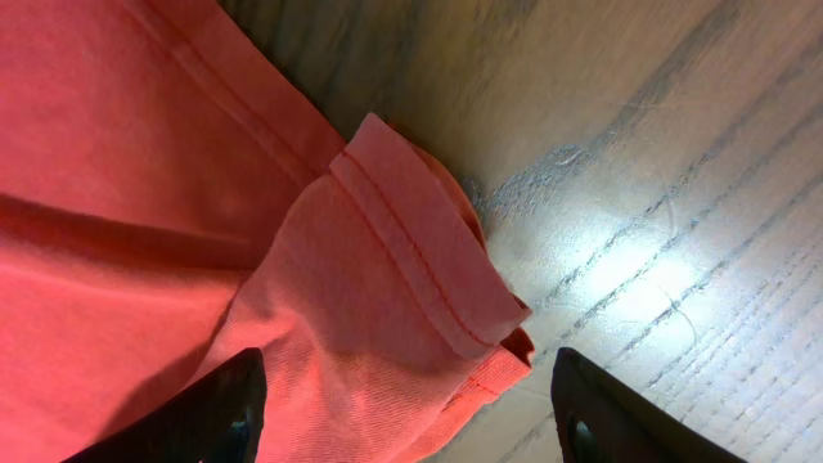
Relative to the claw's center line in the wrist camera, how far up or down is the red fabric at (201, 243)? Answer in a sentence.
To line the gripper up with the red fabric in its own frame, it must move 0.016 m up.
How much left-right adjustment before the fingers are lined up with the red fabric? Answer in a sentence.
The left-right offset of the red fabric with respect to the end effector is 0.062 m left.
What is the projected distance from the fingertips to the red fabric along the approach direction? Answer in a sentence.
In the gripper's forward direction, the gap from the tips to the red fabric measures 0.039 m.
